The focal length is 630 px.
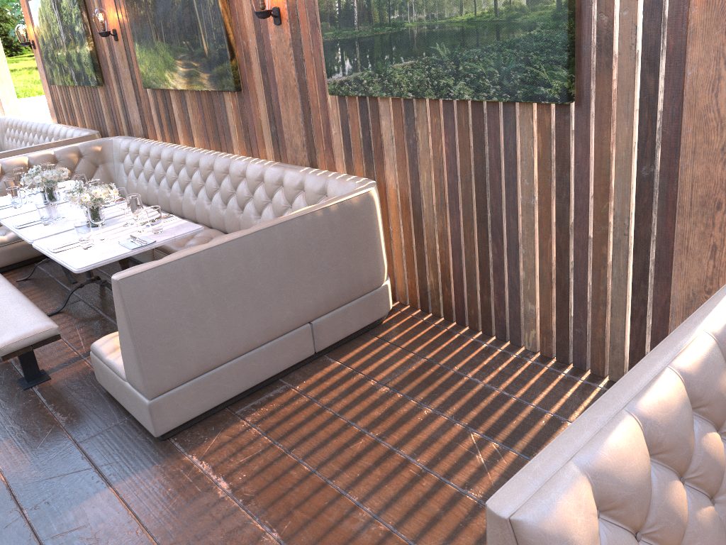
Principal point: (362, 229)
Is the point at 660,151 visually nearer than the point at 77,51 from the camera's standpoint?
Yes

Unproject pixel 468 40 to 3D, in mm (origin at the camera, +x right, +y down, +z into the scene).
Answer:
(507, -905, 3002)

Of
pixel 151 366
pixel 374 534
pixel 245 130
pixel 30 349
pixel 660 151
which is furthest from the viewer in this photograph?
pixel 245 130

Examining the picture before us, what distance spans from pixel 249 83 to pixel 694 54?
3130 millimetres

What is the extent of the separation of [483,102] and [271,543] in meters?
2.19

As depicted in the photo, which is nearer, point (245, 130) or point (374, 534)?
point (374, 534)

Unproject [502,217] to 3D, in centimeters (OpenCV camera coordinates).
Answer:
(72, -7, 326)

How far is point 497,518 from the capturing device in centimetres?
125

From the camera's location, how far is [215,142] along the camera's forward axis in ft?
17.5

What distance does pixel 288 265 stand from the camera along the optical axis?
10.7 ft

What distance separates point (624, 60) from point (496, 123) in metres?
0.71

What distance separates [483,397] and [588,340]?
60 centimetres

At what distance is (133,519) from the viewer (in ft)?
8.28

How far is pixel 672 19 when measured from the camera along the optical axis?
2372 millimetres

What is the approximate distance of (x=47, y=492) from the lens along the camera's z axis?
2728 millimetres

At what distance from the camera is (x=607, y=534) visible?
136 centimetres

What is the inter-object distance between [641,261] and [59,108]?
7.64 metres

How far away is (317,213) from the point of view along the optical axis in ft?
11.0

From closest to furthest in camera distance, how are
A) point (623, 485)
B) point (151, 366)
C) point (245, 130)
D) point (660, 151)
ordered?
point (623, 485)
point (660, 151)
point (151, 366)
point (245, 130)

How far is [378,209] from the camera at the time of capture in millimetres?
3696

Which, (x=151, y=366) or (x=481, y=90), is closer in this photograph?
(x=151, y=366)

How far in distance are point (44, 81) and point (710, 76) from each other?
26.9 ft

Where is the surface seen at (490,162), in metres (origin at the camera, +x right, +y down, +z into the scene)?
(0.65, -0.35, 3.21)
